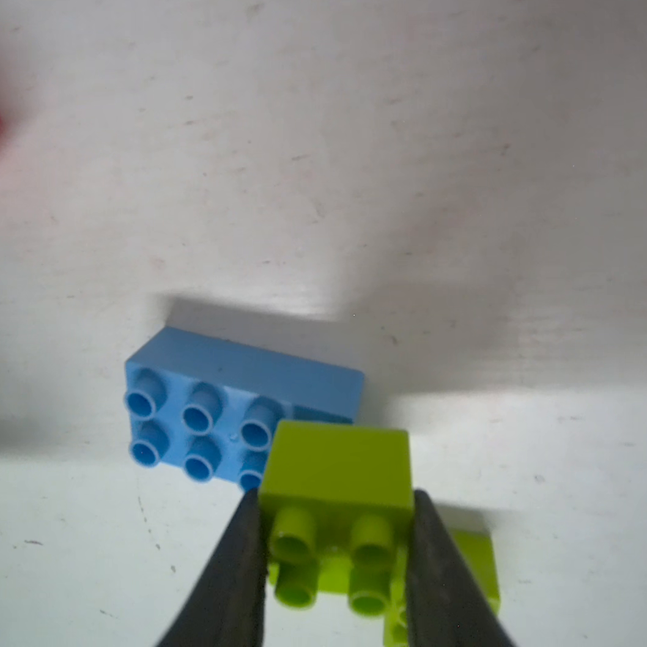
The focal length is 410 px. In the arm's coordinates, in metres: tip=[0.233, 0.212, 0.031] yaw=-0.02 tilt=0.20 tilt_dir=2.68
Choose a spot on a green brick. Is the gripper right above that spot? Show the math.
Green brick: pixel (336, 485)
Where the gripper would land: (332, 513)
Gap right in the picture ≈ 0.003 m
Gap up in the picture ≈ 0.017 m
Picture right, in the arm's axes = (cos(yaw), sin(yaw)) = (cos(-0.02), sin(-0.02)) = (1.000, -0.020)
Picture up, in the arm's axes = (-sin(yaw), cos(yaw)) = (0.020, 1.000)
Move = gap right × picture right + gap up × picture up = 0.003 × (1.000, -0.020) + 0.017 × (0.020, 1.000) = (0.003, 0.017) m
Goal = tip + move = (0.233, 0.212) + (0.003, 0.017) = (0.236, 0.229) m
Length of the move = √(0.003² + 0.017²) = 0.017 m
Lined up (within 0.02 m)? 0.017 < 0.02, so yes
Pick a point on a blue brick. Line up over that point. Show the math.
Blue brick: pixel (210, 391)
Where the gripper would land: (332, 513)
Gap right in the picture ≈ -0.033 m
Gap up in the picture ≈ 0.018 m
Picture right, in the arm's axes = (cos(yaw), sin(yaw)) = (cos(-0.02), sin(-0.02)) = (1.000, -0.020)
Picture up, in the arm's axes = (-sin(yaw), cos(yaw)) = (0.020, 1.000)
Move = gap right × picture right + gap up × picture up = -0.033 × (1.000, -0.020) + 0.018 × (0.020, 1.000) = (-0.033, 0.019) m
Goal = tip + move = (0.233, 0.212) + (-0.033, 0.019) = (0.200, 0.231) m
Length of the move = √((-0.033)² + 0.019²) = 0.038 m
Lined up to begin with (within 0.02 m)? 0.038 ≥ 0.02, so no
